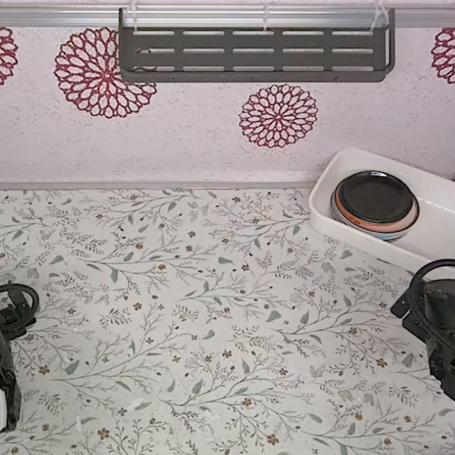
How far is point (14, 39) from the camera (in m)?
1.00
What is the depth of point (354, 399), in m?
0.92
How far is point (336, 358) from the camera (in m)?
0.97
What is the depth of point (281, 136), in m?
1.20
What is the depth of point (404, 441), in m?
0.87
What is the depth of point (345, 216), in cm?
111.3
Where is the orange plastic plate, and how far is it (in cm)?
(413, 213), 111.9 cm
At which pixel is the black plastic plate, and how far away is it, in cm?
(375, 195), 113.9 cm
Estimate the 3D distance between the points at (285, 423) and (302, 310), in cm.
23.0
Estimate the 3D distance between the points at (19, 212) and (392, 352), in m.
0.84
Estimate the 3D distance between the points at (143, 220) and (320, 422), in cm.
55.6
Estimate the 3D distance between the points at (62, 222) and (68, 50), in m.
0.37
